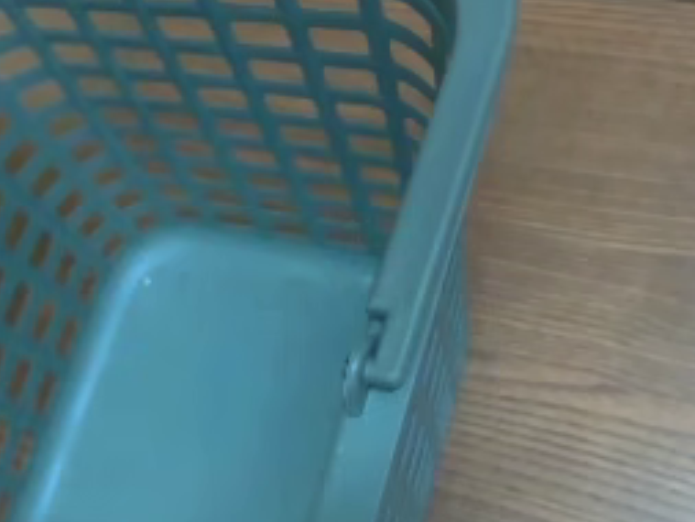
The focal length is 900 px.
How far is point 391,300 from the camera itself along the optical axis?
233mm

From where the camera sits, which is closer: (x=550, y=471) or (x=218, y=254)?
(x=550, y=471)

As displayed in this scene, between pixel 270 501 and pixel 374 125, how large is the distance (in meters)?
0.222

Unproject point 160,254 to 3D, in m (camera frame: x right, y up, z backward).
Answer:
(-0.121, 0.003, -0.577)

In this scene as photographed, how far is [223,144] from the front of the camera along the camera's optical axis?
18.17 inches

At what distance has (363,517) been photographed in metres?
0.218

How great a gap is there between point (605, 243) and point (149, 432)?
29.2 cm

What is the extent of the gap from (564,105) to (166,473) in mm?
332

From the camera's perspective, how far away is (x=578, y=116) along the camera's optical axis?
0.564m

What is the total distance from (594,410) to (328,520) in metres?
0.299

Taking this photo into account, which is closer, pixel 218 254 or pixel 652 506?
pixel 652 506

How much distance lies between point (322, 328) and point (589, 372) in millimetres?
155

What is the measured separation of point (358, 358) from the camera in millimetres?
233

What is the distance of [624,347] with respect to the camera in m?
0.494

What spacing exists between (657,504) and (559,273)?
14.2cm

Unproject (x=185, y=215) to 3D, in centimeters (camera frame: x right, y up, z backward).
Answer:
(-10.1, 2.7, -56.1)

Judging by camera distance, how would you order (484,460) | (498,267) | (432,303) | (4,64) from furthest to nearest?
(498,267), (484,460), (4,64), (432,303)

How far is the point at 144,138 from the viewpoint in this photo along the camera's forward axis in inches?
19.26

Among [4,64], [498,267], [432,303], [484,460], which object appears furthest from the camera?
[498,267]

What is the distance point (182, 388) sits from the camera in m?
0.538

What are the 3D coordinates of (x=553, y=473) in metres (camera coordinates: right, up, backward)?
(0.111, -0.115, -0.474)

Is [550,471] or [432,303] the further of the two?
[550,471]

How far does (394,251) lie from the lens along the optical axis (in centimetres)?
24.0
